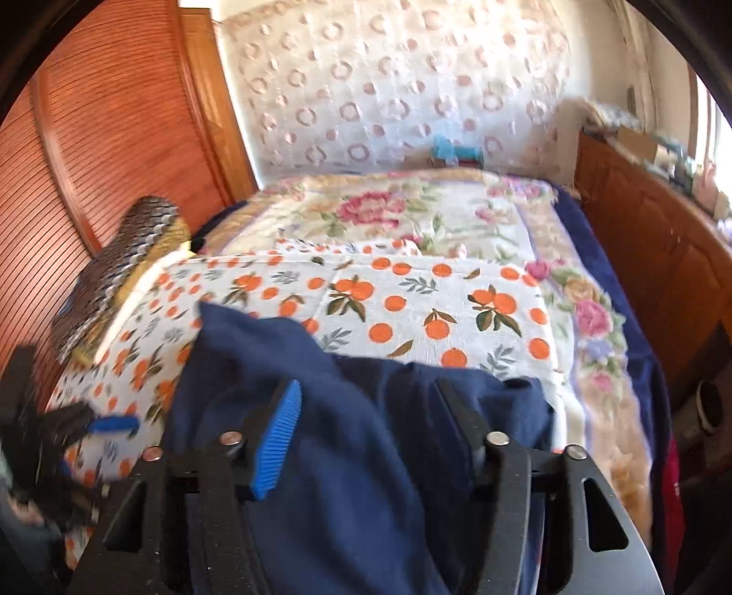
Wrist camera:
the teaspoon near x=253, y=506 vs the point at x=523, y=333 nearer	Teaspoon not visible
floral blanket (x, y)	x=434, y=214
